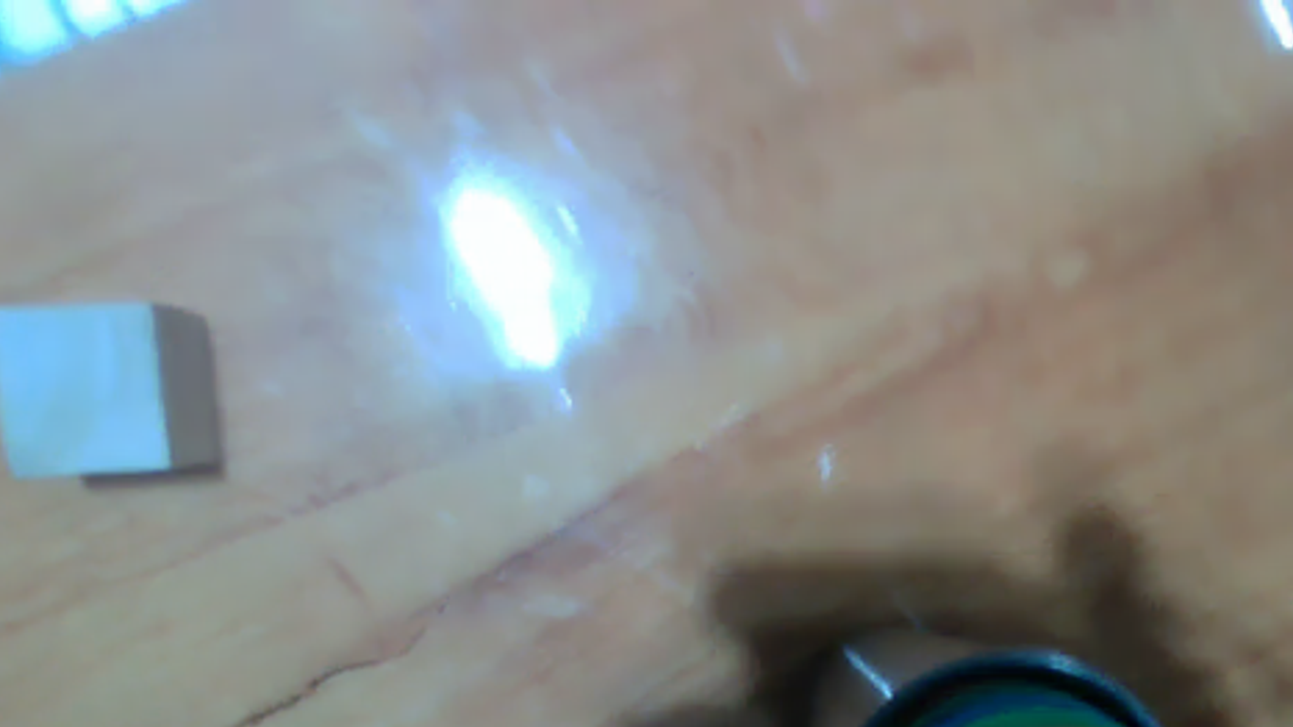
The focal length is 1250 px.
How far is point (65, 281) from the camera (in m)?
0.41
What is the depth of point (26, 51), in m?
0.40
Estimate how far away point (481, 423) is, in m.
0.42
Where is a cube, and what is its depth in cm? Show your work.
Pixel: (101, 370)
Opposite edges: (98, 304), (106, 474)
Apparent size = sqrt((106 - 98)**2 + (474 - 304)**2) = 170 px
True size ~ 4.9 cm
Depth = focal length * true size / apparent size = 1250 * 4.9 / 170 = 36.0 cm
